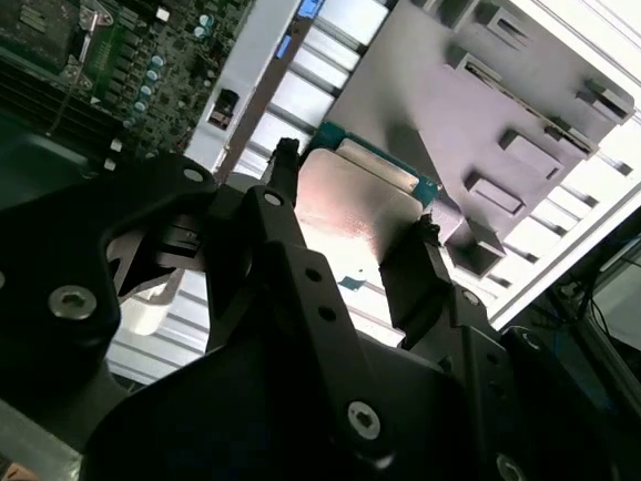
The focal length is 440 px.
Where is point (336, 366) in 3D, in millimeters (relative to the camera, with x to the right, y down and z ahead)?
(2, 19, 68)

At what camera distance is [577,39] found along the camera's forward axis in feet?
1.133

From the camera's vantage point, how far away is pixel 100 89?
1.142 ft

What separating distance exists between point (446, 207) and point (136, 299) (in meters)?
0.200

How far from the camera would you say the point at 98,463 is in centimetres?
5.2

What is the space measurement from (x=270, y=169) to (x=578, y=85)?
0.337m

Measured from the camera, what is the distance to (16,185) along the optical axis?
0.314 m

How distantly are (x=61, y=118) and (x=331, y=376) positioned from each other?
386mm

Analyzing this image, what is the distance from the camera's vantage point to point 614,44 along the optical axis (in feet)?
1.141

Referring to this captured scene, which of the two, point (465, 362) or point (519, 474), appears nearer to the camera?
point (519, 474)

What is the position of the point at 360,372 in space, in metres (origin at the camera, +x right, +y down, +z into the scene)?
(0.006, 0.021, 0.070)

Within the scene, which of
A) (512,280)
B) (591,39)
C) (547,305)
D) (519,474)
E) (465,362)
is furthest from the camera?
(547,305)

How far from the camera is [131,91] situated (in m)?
0.349

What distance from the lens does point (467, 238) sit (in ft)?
1.460

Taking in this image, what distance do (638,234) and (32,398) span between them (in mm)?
1417

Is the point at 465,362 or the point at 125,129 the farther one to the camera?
the point at 125,129

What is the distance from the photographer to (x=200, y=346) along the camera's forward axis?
21.44 inches

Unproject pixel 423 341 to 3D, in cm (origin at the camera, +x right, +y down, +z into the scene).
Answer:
(2.7, 2.7, 11.6)

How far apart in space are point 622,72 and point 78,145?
462 mm

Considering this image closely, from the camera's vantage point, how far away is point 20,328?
0.187 feet

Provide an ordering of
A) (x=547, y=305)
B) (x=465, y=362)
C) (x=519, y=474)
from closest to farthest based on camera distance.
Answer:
(x=519, y=474)
(x=465, y=362)
(x=547, y=305)

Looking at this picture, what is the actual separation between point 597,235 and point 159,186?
47.5 centimetres

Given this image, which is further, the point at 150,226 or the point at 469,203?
the point at 469,203
